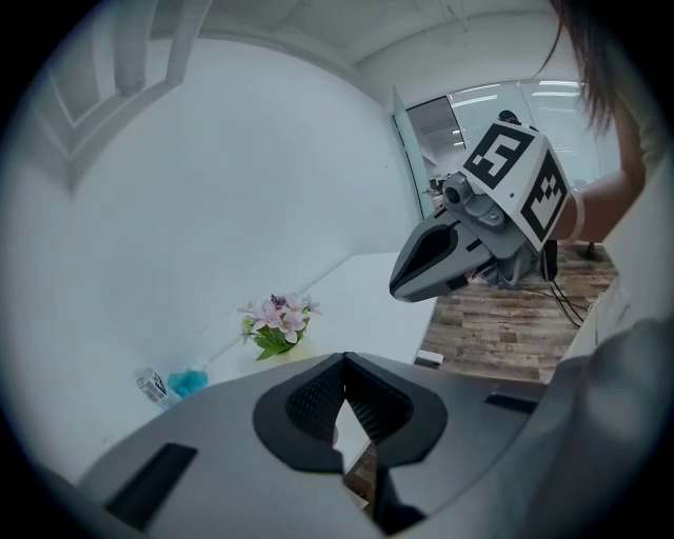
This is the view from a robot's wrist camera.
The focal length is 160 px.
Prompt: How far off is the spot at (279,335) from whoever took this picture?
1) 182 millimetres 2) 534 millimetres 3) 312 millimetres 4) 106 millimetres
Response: 3) 312 millimetres

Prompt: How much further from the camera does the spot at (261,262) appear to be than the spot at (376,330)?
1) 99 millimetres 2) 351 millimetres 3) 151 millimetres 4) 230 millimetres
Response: 4) 230 millimetres

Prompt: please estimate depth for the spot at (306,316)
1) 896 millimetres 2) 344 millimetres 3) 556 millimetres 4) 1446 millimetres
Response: 2) 344 millimetres

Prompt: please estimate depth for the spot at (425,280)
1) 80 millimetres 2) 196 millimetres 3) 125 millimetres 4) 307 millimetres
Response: 3) 125 millimetres

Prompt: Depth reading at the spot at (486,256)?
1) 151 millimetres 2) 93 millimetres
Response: 2) 93 millimetres

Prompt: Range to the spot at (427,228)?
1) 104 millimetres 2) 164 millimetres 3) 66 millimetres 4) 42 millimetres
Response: 2) 164 millimetres

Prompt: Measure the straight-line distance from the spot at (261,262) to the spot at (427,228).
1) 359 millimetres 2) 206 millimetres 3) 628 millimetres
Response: 3) 628 millimetres

